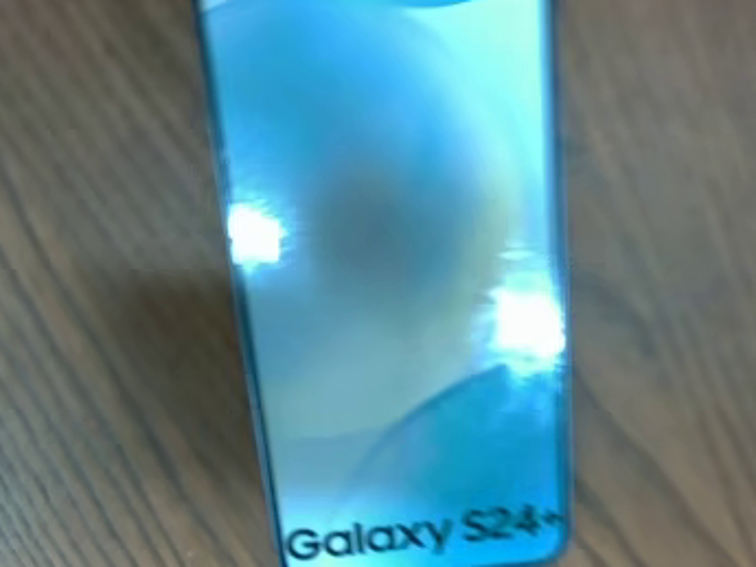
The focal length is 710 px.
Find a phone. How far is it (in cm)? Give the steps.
Position in the image: (382, 86)
Edges: (236, 289), (564, 273)
Size in pixels = √((564 − 236)² + (289 − 273)²) = 328 px
Physical size ≈ 7.6 cm
Depth = focal length × physical size / size in pixels = 710 × 7.6 / 328 = 16.5 cm
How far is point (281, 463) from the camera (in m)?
0.177
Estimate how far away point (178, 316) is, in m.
0.175
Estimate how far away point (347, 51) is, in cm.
15.1
